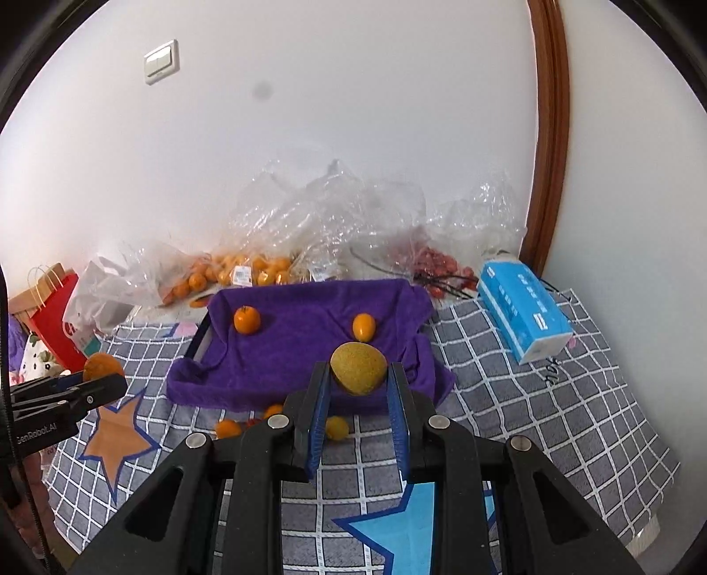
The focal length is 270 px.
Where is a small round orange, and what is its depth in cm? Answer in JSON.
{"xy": [246, 319], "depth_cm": 37.7}
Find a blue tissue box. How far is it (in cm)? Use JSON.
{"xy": [524, 309], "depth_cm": 31.0}
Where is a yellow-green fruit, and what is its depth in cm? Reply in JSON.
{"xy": [358, 369], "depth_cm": 11.1}
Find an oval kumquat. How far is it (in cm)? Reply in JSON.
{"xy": [363, 326], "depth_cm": 36.1}
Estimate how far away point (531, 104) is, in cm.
37.5
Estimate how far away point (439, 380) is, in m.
0.30
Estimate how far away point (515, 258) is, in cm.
53.0
